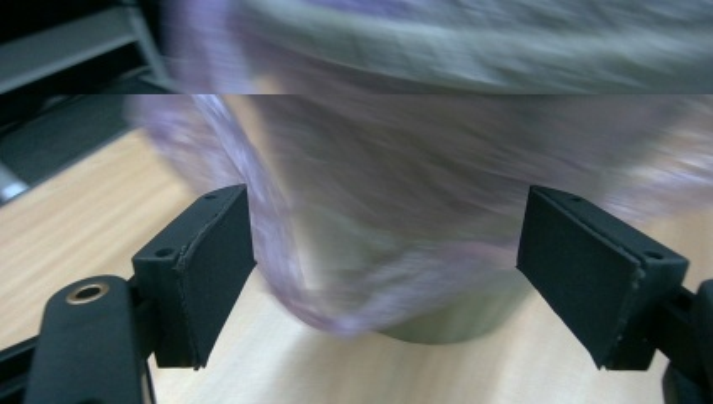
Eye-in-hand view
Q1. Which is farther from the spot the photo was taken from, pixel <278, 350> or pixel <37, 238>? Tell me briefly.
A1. Pixel <37, 238> is further away.

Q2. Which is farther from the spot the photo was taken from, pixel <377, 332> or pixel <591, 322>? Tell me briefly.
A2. Pixel <377, 332> is further away.

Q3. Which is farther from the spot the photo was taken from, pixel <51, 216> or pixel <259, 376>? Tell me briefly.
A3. Pixel <51, 216> is further away.

